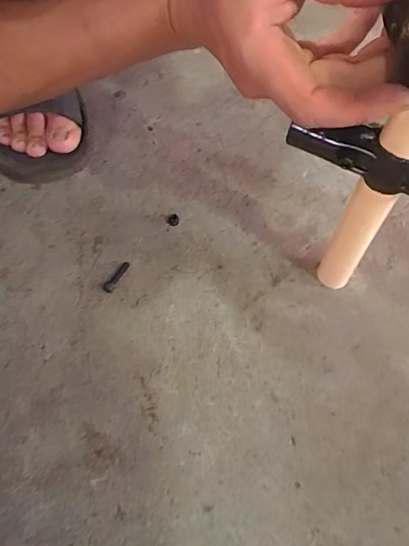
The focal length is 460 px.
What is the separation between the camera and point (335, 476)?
35.4cm

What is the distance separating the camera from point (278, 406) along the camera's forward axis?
371mm

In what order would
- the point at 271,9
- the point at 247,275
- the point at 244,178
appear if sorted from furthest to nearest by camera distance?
the point at 244,178, the point at 247,275, the point at 271,9

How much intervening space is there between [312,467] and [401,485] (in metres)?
0.065

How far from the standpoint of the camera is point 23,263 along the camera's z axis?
1.351ft

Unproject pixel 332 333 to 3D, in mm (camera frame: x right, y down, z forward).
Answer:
(108, 49, 394)

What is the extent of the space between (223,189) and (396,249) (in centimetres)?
17.2

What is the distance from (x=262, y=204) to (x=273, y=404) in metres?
0.181

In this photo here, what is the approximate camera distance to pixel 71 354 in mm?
384

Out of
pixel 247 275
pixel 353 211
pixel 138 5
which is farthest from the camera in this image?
pixel 247 275

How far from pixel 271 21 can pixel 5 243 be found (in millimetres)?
311

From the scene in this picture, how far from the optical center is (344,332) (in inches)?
15.55

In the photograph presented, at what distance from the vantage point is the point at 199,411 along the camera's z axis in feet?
1.208

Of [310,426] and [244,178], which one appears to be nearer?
[310,426]

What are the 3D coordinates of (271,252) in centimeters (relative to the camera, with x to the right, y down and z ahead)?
(6.2, -2.0, 42.2)

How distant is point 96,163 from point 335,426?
12.67 inches

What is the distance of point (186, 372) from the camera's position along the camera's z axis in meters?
0.379

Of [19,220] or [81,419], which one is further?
[19,220]

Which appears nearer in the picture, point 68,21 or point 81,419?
point 68,21

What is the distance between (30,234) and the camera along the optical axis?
42.5 centimetres

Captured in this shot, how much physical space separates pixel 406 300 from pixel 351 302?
49 millimetres

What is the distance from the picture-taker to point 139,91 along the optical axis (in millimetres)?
501

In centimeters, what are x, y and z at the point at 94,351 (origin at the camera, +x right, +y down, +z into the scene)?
(-9.0, 6.2, 38.5)
